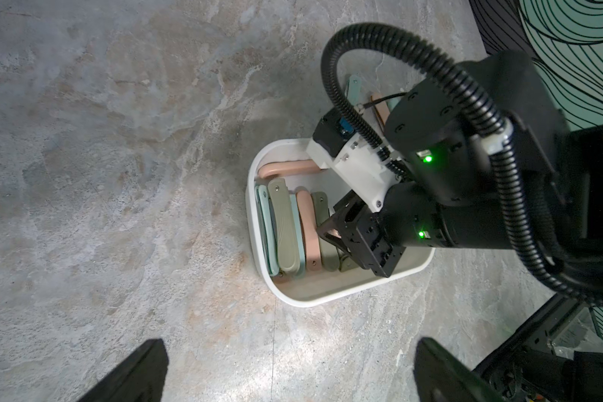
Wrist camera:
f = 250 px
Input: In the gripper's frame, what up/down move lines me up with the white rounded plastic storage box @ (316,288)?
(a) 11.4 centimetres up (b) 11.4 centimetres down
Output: b
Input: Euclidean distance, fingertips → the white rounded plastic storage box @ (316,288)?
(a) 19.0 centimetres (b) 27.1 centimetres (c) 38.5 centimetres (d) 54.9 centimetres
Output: a
